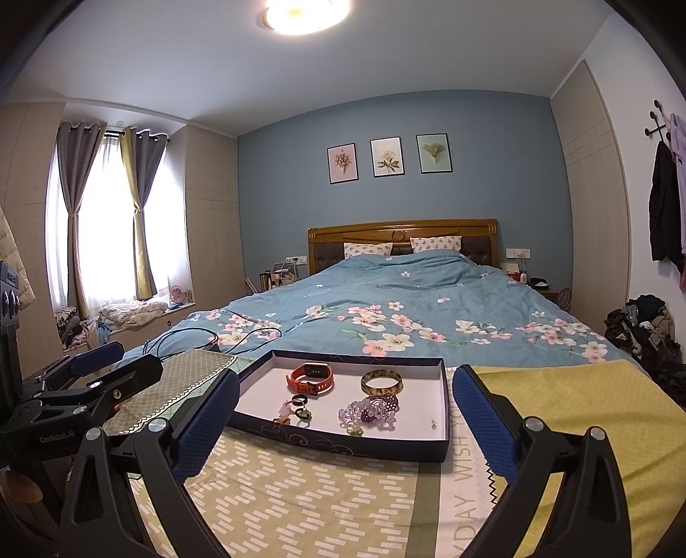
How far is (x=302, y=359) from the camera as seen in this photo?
1.476 feet

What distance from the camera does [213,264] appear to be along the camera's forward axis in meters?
2.582

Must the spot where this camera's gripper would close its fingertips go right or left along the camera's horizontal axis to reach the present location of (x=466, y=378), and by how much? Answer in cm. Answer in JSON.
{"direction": "right", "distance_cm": 4.7}

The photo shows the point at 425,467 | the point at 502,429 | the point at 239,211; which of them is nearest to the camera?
the point at 502,429

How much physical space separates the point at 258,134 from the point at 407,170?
1854mm

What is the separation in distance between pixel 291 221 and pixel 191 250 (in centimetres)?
111.6

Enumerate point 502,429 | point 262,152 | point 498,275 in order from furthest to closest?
point 262,152 → point 498,275 → point 502,429

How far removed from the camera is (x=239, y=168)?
110.60 inches

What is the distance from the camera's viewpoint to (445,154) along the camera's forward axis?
2.063 metres

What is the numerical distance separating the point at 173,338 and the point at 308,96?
2.495 meters

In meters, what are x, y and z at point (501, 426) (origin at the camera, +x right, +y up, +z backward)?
(0.048, -0.039, -0.063)

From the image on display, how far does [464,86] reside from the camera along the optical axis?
1.741 m

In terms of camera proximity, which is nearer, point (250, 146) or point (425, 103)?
point (425, 103)

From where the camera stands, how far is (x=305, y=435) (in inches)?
9.92

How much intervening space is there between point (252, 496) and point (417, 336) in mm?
621

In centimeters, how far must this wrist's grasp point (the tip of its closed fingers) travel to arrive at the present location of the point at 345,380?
29.0

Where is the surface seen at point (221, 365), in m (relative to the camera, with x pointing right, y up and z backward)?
(-0.245, -0.136, -0.473)

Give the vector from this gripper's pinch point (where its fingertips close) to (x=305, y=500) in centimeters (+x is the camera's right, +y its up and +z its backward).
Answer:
(-3.7, -14.7, -5.6)

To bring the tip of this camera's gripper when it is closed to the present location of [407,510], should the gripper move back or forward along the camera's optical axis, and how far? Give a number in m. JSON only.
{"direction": "forward", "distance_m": 0.037}

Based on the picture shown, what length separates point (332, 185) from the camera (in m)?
2.492

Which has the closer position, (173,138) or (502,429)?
(502,429)

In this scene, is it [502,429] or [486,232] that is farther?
[486,232]

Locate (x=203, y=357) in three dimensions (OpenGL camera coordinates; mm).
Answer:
(-308, -131, -509)

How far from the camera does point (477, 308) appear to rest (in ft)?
3.333

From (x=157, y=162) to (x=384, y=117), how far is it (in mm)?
2405

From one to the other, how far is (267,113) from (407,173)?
5.457 feet

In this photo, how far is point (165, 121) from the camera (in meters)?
1.736
